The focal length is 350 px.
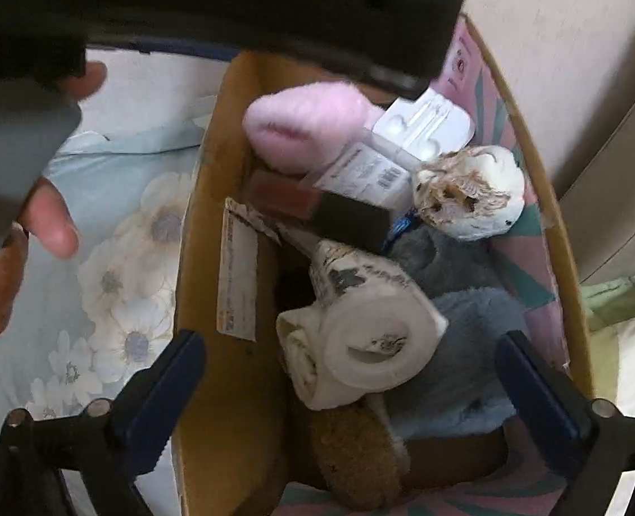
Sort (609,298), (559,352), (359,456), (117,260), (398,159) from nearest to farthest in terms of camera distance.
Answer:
(559,352)
(359,456)
(398,159)
(117,260)
(609,298)

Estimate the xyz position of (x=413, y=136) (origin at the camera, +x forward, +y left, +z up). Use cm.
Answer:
(19.8, -5.9, 7.5)

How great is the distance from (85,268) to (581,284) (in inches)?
23.74

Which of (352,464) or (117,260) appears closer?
(352,464)

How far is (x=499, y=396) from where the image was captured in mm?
120

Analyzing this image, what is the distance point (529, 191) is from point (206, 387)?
0.558ft

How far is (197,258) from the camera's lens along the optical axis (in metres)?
0.145

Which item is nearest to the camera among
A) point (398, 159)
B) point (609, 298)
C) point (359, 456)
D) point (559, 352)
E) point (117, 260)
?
point (559, 352)

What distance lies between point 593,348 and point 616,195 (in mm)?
184

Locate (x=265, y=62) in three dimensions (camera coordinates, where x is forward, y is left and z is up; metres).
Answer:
(0.230, 0.043, 0.147)

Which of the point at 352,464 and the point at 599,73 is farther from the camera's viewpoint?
the point at 599,73

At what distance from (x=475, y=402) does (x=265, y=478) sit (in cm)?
11.4

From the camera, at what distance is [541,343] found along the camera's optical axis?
0.406 feet

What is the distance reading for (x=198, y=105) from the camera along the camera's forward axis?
0.951ft

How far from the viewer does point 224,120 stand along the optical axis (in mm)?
185

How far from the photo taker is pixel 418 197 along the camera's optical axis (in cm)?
17.4

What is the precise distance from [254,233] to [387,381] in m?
0.114

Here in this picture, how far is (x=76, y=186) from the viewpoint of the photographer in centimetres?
32.0

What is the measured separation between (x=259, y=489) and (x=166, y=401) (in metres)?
0.104

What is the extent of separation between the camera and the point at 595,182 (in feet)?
0.987

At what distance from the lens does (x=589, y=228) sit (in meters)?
0.331

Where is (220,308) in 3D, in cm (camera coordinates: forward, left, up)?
(15.3, 4.5, -2.4)

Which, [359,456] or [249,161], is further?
[249,161]
